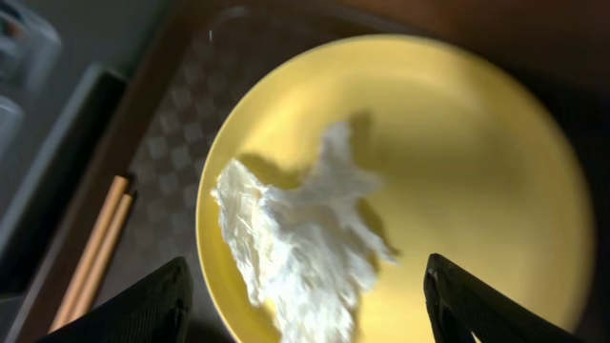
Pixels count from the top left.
jaw tip to the yellow plate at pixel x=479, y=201 distance (cm): 11.2
